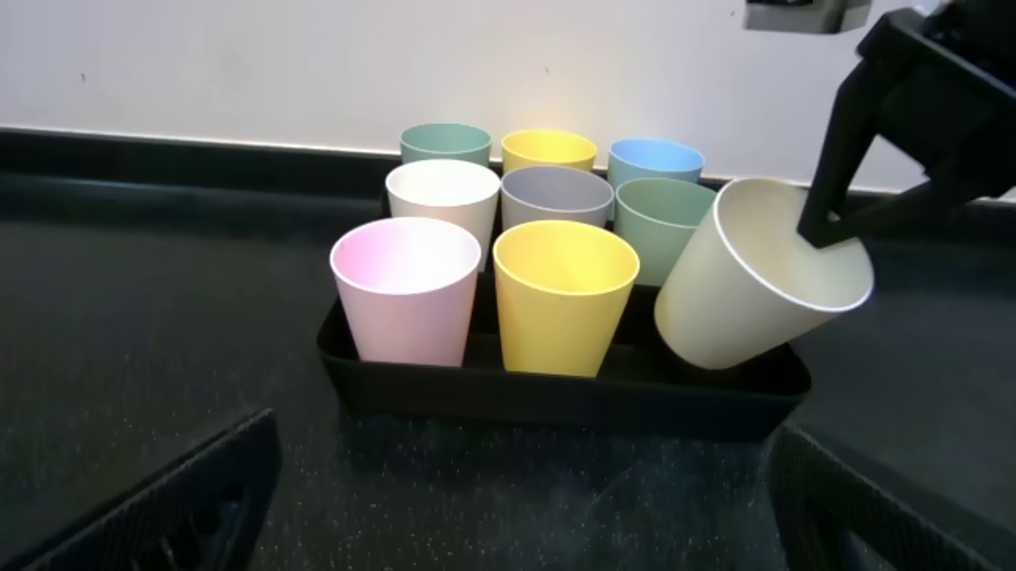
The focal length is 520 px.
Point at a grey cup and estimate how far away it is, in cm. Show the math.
Location: (548, 192)
Opposite edges: (503, 198), (614, 195)
Span in the image = sqrt((614 - 503)^2 + (198 - 195)^2) = 111 px
Actual span ≈ 7.6 cm
Distance = focal length * actual span / span in the image = 520 * 7.6 / 111 = 35.6 cm
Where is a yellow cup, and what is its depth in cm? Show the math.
Location: (565, 264)
Opposite edges: (557, 374), (569, 220)
Span in the image = sqrt((569 - 557)^2 + (374 - 220)^2) = 154 px
Actual span ≈ 8.6 cm
Distance = focal length * actual span / span in the image = 520 * 8.6 / 154 = 29.0 cm
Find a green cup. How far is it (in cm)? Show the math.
Location: (464, 135)
Opposite edges: (400, 142), (489, 145)
Span in the image = sqrt((489 - 400)^2 + (145 - 142)^2) = 89 px
Actual span ≈ 7.3 cm
Distance = focal length * actual span / span in the image = 520 * 7.3 / 89 = 42.7 cm
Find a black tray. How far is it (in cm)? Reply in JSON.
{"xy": [654, 395], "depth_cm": 26.8}
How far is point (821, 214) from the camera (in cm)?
23.0
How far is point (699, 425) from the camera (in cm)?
28.2
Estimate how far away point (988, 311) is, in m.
0.419
